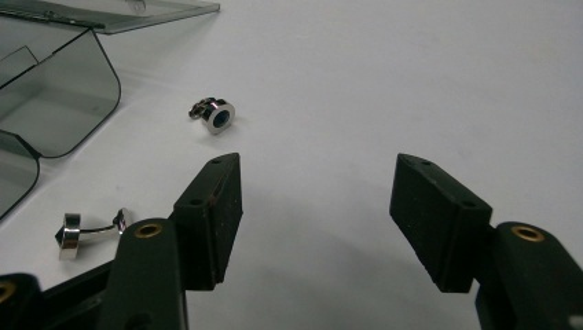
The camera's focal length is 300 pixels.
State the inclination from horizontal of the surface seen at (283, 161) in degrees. 0°.
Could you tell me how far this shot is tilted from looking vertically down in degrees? 38°.
